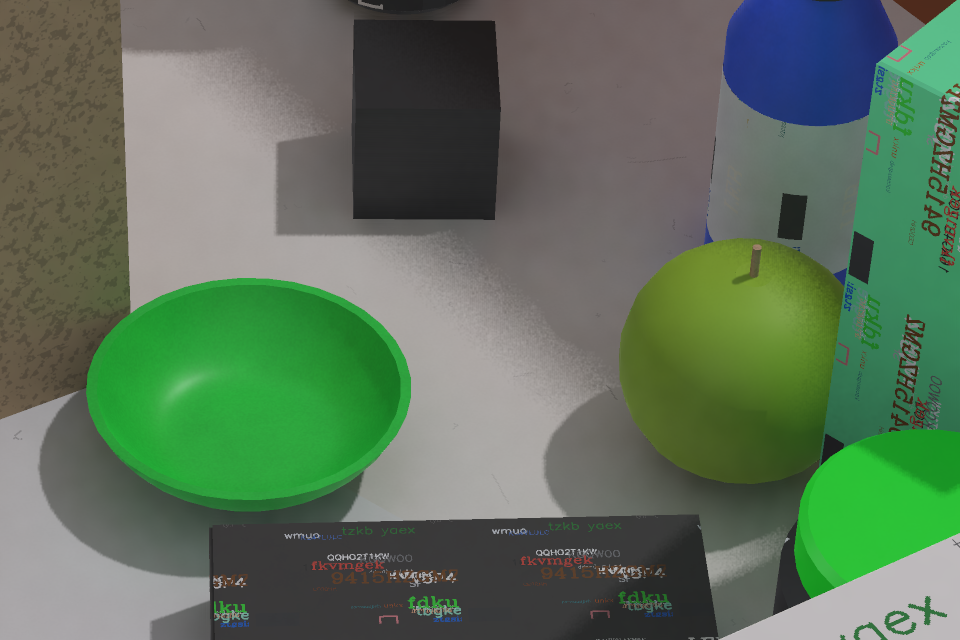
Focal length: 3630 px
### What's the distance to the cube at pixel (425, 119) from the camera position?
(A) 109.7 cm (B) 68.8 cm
(A) 109.7 cm

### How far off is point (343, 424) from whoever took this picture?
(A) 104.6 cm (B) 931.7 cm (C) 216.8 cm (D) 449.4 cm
(A) 104.6 cm

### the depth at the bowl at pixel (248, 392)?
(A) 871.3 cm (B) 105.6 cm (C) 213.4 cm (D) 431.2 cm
(B) 105.6 cm

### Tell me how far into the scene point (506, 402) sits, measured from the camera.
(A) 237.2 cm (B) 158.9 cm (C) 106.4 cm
(C) 106.4 cm

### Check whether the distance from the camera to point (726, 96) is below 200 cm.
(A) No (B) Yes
(B) Yes

